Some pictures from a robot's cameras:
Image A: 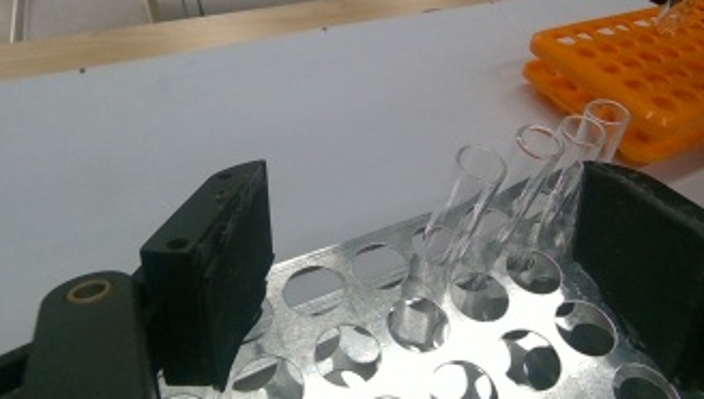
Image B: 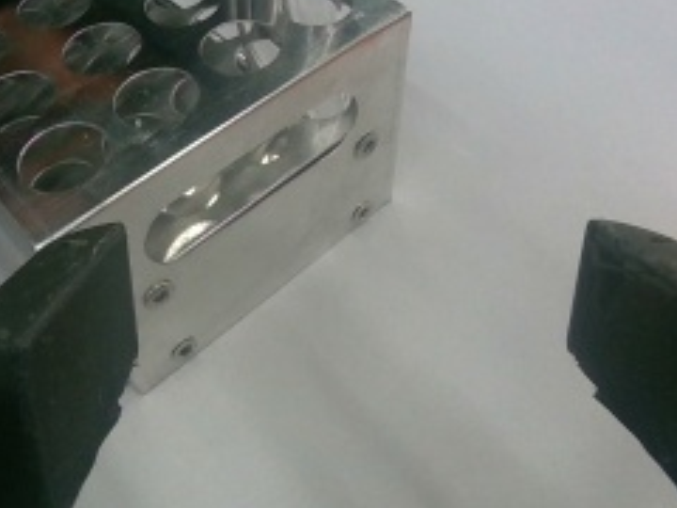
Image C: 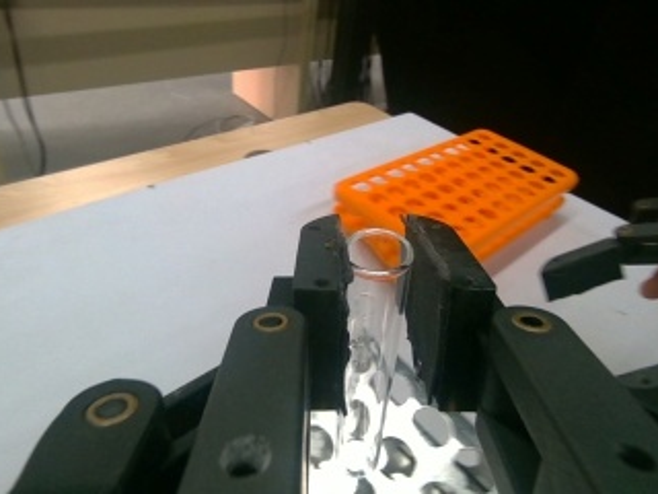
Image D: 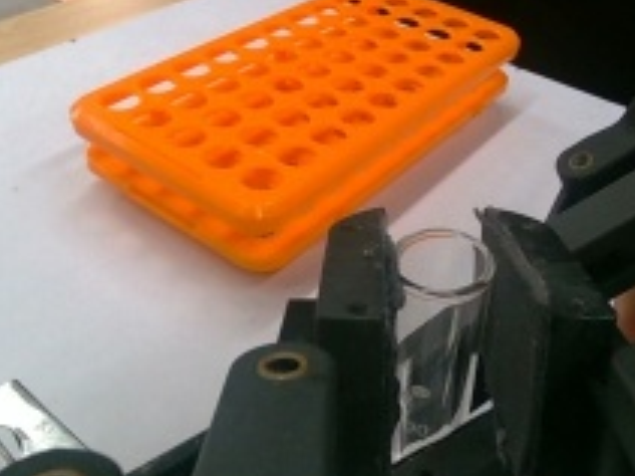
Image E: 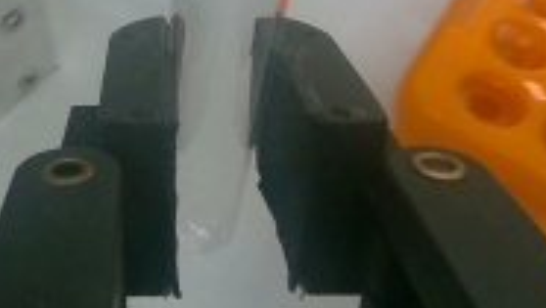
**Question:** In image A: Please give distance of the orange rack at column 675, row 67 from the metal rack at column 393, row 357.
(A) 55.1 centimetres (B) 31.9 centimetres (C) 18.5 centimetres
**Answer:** (B) 31.9 centimetres

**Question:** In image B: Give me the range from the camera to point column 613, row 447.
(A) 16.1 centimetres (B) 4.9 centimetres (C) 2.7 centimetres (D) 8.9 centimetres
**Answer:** (A) 16.1 centimetres

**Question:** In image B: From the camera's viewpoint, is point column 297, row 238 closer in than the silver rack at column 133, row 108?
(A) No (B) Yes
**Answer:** (A) No

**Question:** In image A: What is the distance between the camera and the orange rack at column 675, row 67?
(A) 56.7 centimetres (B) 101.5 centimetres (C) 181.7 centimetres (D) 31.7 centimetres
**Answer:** (D) 31.7 centimetres

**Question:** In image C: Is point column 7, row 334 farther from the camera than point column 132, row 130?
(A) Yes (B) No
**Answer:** (B) No

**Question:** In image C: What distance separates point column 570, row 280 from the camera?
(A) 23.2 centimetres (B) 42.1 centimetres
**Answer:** (A) 23.2 centimetres

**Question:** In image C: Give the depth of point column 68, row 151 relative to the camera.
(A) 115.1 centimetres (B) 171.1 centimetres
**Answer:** (B) 171.1 centimetres

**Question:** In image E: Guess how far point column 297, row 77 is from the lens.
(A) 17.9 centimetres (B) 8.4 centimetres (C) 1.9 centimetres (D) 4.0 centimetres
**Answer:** (B) 8.4 centimetres

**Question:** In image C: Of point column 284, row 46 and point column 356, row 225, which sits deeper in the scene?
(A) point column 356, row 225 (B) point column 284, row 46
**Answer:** (B) point column 284, row 46

